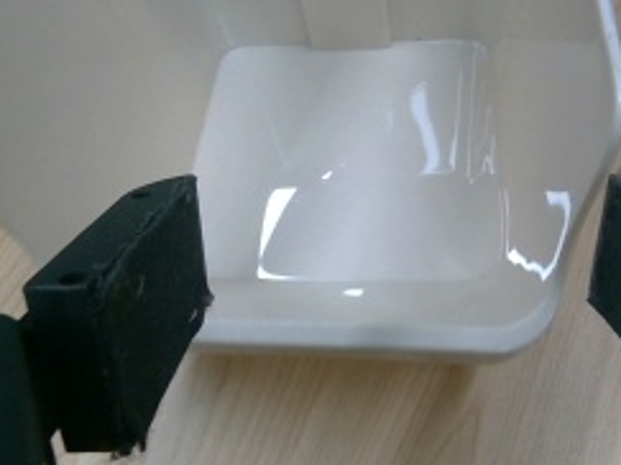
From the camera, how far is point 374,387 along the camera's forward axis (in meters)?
0.183

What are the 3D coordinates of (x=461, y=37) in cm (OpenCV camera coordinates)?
(6.9, -8.9, 24.4)

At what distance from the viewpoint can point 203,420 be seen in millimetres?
190

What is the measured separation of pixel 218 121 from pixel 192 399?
0.120 meters

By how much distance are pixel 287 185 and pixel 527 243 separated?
0.097 m

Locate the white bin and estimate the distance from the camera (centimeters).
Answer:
[384, 213], 21.2 centimeters

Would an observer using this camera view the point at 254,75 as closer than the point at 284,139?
No

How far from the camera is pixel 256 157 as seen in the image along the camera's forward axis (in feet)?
0.776

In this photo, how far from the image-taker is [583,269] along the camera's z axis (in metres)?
0.187

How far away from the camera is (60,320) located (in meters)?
0.071

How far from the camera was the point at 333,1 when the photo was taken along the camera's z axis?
240mm

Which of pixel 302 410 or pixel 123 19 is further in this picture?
pixel 123 19

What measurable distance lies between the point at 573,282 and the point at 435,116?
8.9 cm

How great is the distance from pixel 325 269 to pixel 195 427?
0.070m

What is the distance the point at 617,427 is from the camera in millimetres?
162

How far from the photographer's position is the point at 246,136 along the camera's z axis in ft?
0.796

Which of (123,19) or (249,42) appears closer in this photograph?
(123,19)

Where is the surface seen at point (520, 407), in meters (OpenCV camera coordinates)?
(0.067, 0.056, 0.171)
